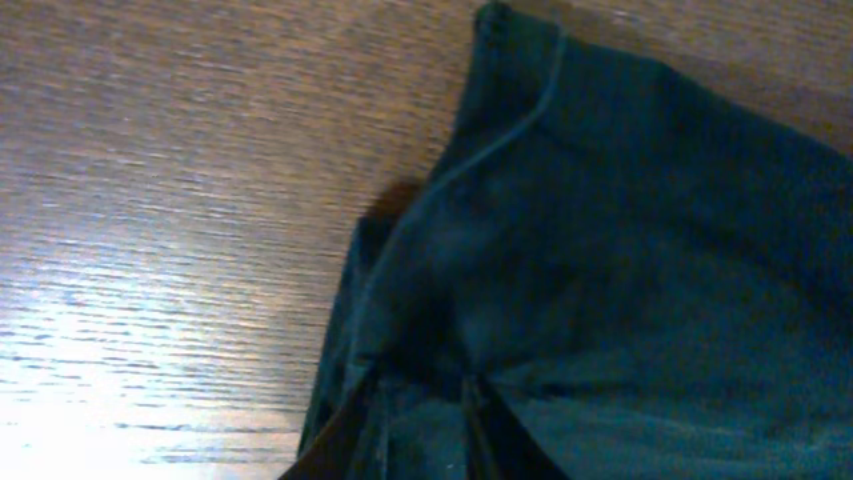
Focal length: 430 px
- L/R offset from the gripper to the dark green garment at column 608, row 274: right 5 cm
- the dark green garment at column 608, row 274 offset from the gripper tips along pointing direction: 3 cm
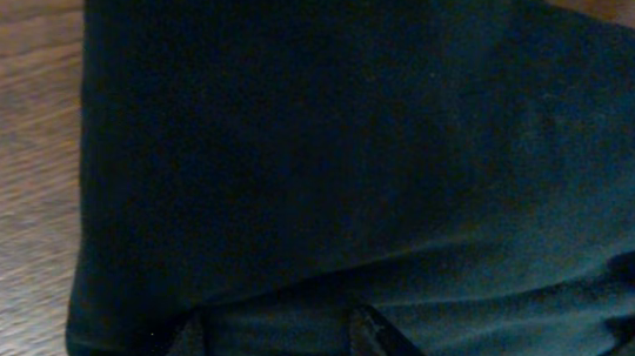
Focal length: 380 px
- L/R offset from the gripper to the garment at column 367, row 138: right 3 cm
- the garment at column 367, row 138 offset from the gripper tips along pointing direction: 4 cm
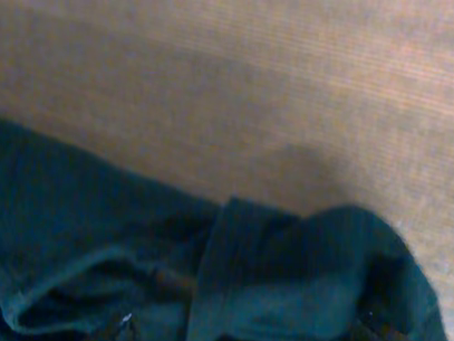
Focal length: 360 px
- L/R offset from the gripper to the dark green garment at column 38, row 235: left 10 cm
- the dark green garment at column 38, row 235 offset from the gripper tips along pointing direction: 8 cm
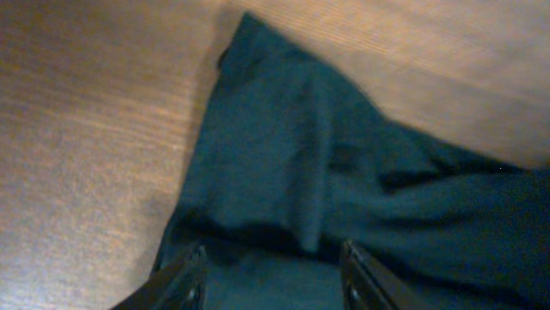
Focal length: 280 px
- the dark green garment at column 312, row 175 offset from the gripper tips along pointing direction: 8 cm
